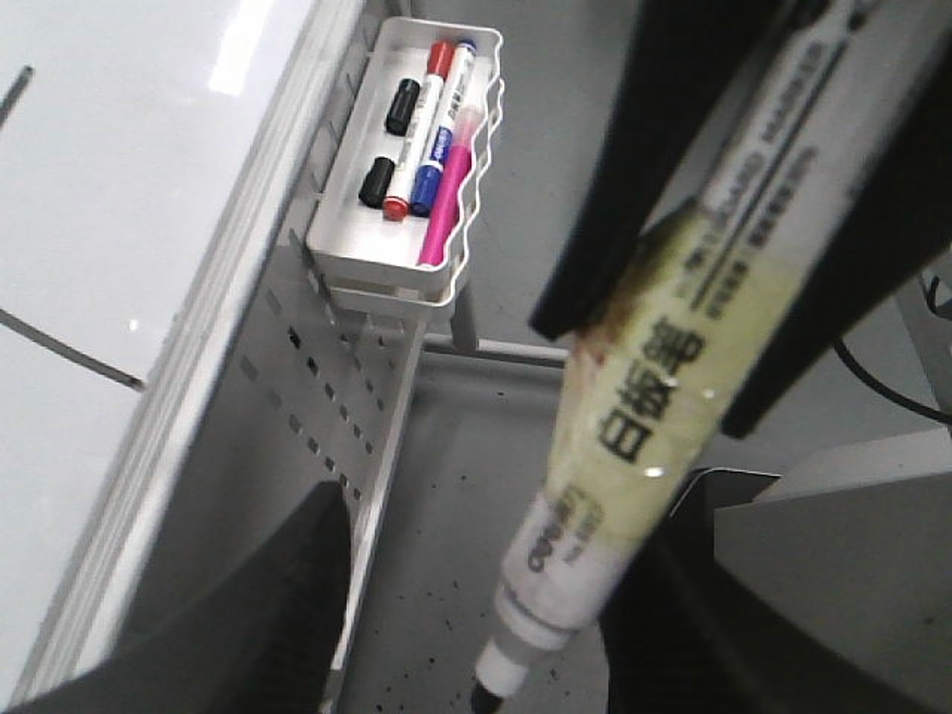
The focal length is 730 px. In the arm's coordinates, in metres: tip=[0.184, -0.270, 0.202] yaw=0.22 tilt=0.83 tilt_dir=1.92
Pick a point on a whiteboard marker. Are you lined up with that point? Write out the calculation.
Whiteboard marker: pixel (595, 536)
Going straight down, the gripper lands at: (484, 555)
Gap right in the image ≈ 0.019 m
Gap up in the image ≈ 0.000 m
Image right, in the arm's axes = (cos(yaw), sin(yaw)) = (cos(0.22), sin(0.22)) = (0.976, 0.218)
Image up, in the arm's axes = (-sin(yaw), cos(yaw)) = (-0.218, 0.976)
Move = gap right · image right + gap up · image up = 0.019 · (0.976, 0.218) + 0.000 · (-0.218, 0.976) = (0.019, 0.004) m
Target = tip + move = (0.184, -0.270) + (0.019, 0.004) = (0.203, -0.266) m
Distance to move = √(0.019² + 0.004²) = 0.019 m
Lined up (within 0.02 m)? 0.019 < 0.02, so yes
